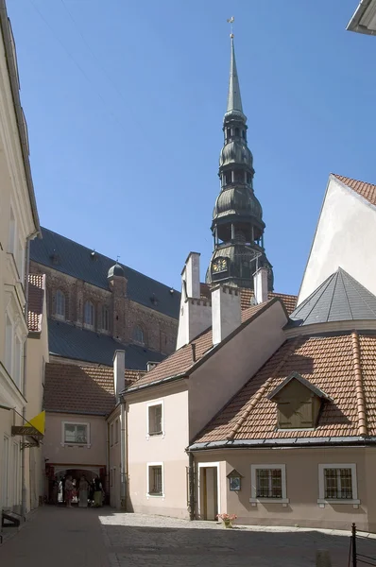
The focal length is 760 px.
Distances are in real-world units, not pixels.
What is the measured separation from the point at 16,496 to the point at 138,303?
51279mm

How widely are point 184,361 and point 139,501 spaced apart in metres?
5.68

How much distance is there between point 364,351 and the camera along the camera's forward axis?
80.1 ft

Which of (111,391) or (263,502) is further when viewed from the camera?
(111,391)

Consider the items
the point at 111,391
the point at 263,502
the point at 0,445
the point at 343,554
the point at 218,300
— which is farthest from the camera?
the point at 111,391

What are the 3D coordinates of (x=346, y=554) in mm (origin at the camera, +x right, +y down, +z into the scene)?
(3096, 5296, 14961)

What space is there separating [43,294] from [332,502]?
1707cm

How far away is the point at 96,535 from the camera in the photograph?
19.0 metres

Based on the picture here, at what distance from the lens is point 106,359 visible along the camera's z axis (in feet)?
205

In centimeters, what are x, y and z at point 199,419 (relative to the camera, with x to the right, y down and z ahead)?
(40, 454, 2561)

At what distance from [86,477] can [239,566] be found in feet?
92.9

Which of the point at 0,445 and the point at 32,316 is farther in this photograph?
the point at 32,316

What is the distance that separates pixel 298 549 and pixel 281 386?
7568mm

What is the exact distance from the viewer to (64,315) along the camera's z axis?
6475 cm

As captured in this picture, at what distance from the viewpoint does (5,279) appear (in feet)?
60.4

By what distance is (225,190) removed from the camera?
3041 inches

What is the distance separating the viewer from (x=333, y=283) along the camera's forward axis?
94.8 feet

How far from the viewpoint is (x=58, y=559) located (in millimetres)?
14062

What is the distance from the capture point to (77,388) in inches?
1571

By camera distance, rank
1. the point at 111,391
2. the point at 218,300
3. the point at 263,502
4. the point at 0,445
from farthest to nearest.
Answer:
1. the point at 111,391
2. the point at 218,300
3. the point at 263,502
4. the point at 0,445

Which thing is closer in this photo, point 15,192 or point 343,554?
point 343,554

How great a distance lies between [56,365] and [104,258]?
110 ft

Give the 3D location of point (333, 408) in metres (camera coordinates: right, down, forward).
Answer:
(4.29, 3.68, 22.47)
